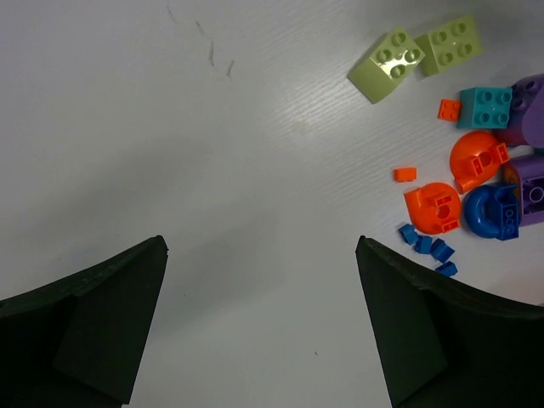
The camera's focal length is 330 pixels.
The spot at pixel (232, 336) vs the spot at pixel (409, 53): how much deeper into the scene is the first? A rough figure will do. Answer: 5 cm
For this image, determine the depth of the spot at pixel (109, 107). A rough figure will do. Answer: 25 cm
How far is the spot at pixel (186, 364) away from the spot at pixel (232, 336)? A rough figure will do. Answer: 5 cm
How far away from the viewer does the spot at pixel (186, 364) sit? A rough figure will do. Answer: 30 cm
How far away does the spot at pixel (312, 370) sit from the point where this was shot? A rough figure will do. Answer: 31 cm
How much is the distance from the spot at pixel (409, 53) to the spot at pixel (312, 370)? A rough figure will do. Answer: 28 cm
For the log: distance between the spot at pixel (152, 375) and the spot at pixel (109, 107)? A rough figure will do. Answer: 23 cm
